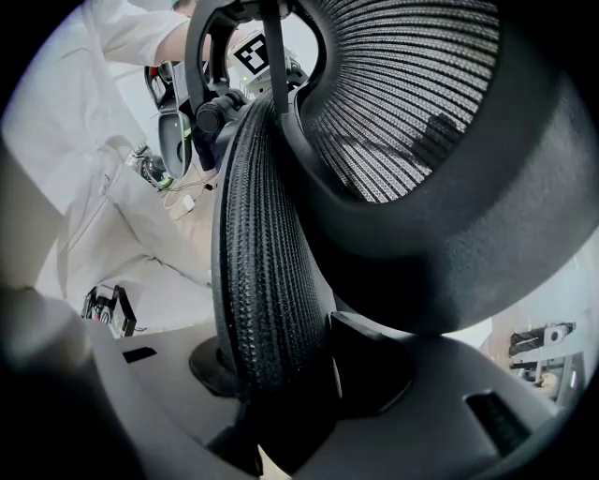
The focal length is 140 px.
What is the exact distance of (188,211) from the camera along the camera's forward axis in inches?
42.89
